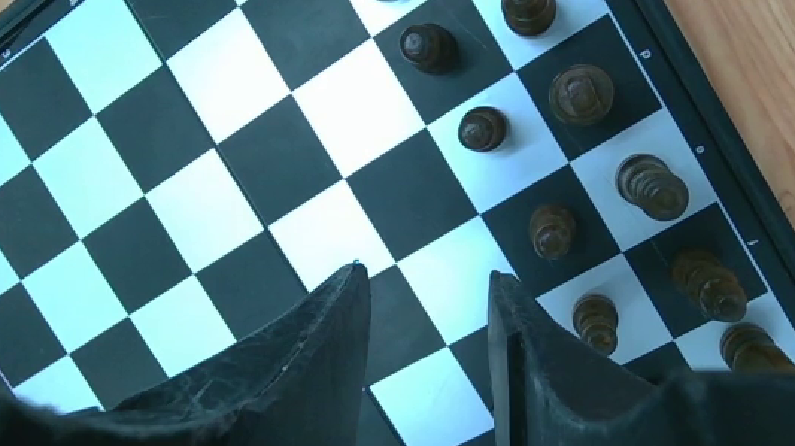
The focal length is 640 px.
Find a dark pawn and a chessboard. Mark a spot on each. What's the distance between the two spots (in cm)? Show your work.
Dark pawn: at (530, 8), depth ≈ 17.6 cm
Chessboard: at (349, 63), depth ≈ 22.2 cm
Offset in the image plane ≈ 5.7 cm
Depth offset = 22.2 - 17.6 = 4.6 cm
Distance = sqrt(offset in the image plane^2 + depth offset^2) = sqrt(5.7^2 + 4.6^2) = 7.3 cm
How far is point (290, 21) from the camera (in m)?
0.224
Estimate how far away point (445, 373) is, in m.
0.236
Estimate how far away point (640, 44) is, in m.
0.206
